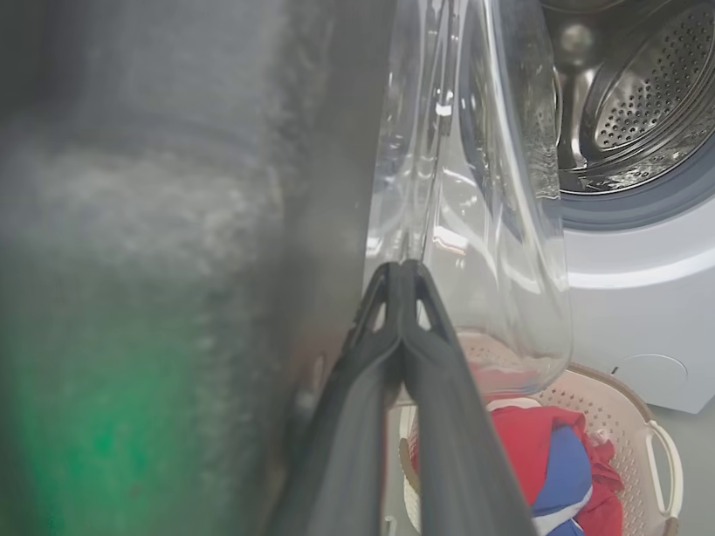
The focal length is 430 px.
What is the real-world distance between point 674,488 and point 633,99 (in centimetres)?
65.4

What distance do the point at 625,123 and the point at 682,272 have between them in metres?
0.396

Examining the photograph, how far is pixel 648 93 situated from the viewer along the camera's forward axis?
700 millimetres

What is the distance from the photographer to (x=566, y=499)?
0.474m

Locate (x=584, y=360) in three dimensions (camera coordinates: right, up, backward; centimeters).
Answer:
(34.5, -14.3, -62.0)

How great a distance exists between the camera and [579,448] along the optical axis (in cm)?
48.9

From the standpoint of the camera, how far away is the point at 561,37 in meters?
0.702

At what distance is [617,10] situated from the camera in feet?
2.104

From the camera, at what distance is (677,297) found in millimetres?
510

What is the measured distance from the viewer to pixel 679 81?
66.0 centimetres

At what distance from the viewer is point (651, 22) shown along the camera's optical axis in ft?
2.082

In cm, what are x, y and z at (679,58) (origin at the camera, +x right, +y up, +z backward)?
(55.6, 36.4, -64.4)

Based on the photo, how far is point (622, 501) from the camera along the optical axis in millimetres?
499

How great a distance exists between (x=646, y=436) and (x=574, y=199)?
30.5cm

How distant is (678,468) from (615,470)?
0.404 feet

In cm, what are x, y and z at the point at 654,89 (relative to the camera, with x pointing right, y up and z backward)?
(53.9, 32.7, -69.2)

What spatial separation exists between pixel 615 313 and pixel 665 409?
262 mm
